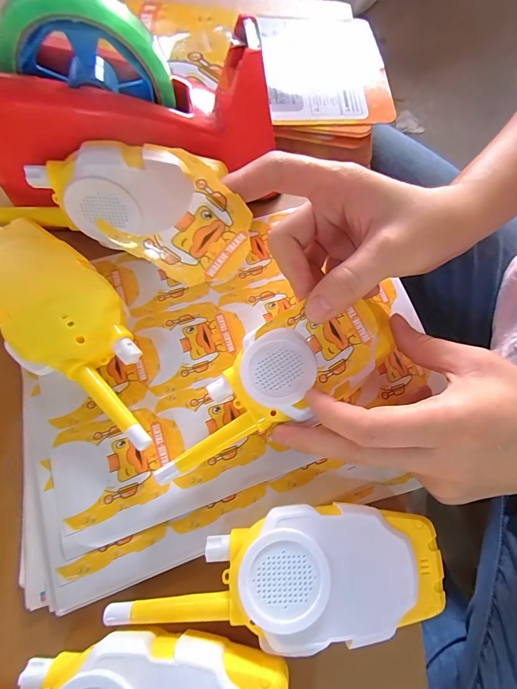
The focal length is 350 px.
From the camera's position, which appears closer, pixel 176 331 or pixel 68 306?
pixel 68 306

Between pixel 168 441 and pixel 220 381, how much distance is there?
5.1 cm

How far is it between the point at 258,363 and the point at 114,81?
0.208 meters

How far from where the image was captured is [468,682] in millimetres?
219

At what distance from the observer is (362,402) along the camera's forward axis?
0.748 feet

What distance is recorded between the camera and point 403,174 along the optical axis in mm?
360

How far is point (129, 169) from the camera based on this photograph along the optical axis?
238 millimetres

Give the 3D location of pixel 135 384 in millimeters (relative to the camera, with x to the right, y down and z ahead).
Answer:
(-79, 28, 241)

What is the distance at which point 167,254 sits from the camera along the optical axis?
7.63 inches

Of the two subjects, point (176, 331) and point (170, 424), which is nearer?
point (170, 424)

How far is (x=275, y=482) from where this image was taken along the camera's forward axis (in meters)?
0.209

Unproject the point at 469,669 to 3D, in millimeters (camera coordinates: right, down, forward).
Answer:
(158, 244, 229)

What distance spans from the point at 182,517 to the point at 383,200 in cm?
20.9

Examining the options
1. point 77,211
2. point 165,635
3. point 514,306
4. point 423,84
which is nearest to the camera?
point 165,635

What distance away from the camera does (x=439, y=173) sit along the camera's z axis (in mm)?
356

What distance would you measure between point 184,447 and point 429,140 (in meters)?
1.031

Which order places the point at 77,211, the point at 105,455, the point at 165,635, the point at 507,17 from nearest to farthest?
the point at 165,635
the point at 105,455
the point at 77,211
the point at 507,17

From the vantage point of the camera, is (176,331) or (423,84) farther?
(423,84)

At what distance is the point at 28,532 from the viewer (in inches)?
8.16

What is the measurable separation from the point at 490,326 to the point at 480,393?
23.0 centimetres

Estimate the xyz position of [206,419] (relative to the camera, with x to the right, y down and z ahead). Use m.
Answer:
(-0.032, 0.049, 0.228)

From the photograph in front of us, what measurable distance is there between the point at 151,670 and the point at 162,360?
0.164 metres

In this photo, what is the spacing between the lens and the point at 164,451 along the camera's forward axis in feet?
0.727
